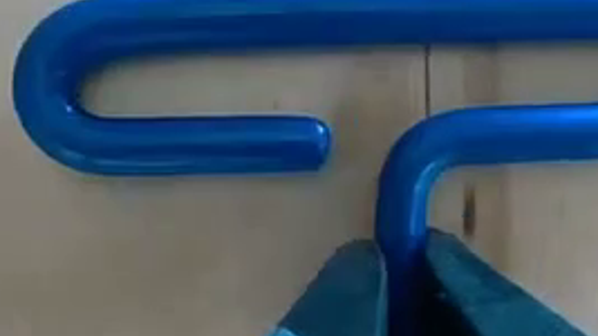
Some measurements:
Tell me the distance from the viewpoint to the blue-looped key at (363, 12). Measure in mm. 96
What's the depth of pixel (484, 296) in this frame, in mm? 81
What's the camera's distance to pixel (509, 30), in mm? 97
what depth is pixel (531, 43) at
Measure in mm. 99
Pixel (379, 198) closer than 200 mm to the lens? yes
Checking: how far is pixel (543, 72) from my camera right now, in mm? 99
How far away from the viewer does pixel (422, 81) sit, in mm? 99
dist the blue-looped key at (363, 12) to pixel (531, 43), in mm? 24
